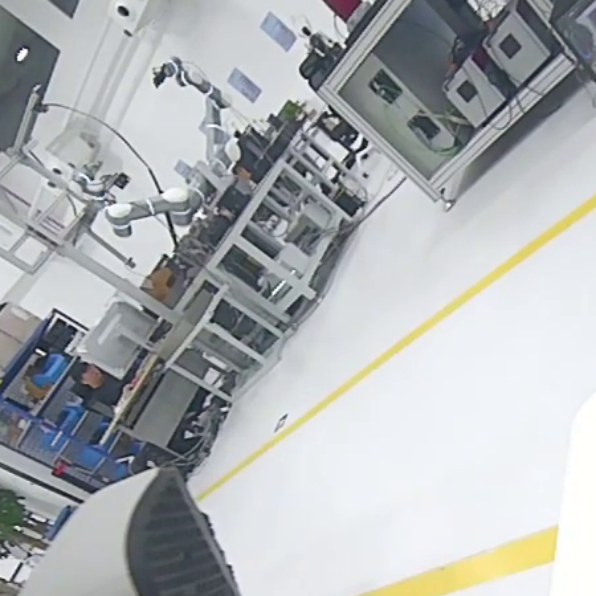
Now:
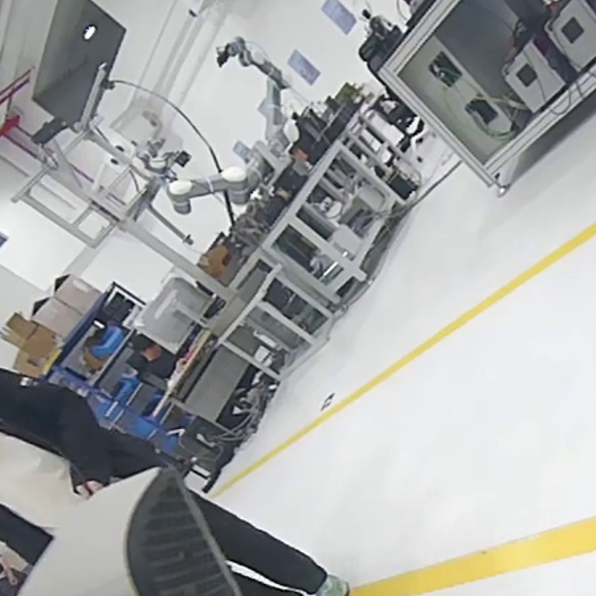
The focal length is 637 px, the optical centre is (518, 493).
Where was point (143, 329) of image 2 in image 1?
[87, 355]
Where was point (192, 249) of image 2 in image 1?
[135, 272]
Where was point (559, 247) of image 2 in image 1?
[506, 260]
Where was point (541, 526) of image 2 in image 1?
[499, 539]
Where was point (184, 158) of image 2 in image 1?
[123, 180]
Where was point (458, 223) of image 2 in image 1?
[406, 238]
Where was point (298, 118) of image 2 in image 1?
[240, 136]
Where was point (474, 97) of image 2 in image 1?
[416, 113]
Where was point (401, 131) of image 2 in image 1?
[346, 148]
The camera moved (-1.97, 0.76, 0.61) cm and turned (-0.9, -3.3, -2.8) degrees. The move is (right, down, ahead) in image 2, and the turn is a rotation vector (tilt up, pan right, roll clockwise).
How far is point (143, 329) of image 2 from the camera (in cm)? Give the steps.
Match in image 1: (87, 355)
Lens distortion: too large to triangulate
Depth by eye ≈ 471.2 cm
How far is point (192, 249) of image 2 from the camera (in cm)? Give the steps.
Match in image 1: (135, 272)
Lens distortion: too large to triangulate
Depth by eye ≈ 503.1 cm
